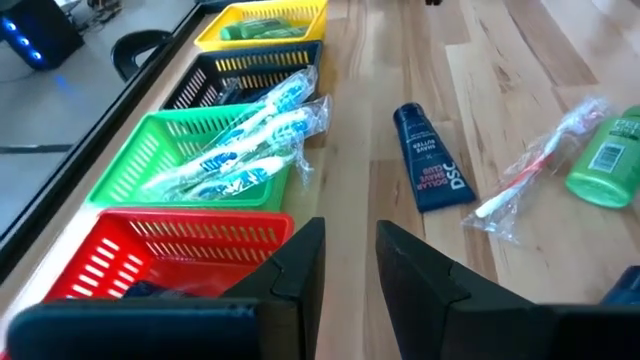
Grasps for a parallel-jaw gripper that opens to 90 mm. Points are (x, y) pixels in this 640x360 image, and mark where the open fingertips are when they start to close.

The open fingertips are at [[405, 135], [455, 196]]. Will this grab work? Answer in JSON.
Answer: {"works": false, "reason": "finger_hits_object"}

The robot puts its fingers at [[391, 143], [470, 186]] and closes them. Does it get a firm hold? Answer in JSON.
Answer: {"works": false, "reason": "slips"}

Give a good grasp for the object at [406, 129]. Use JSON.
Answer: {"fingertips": [[391, 163], [460, 152]]}

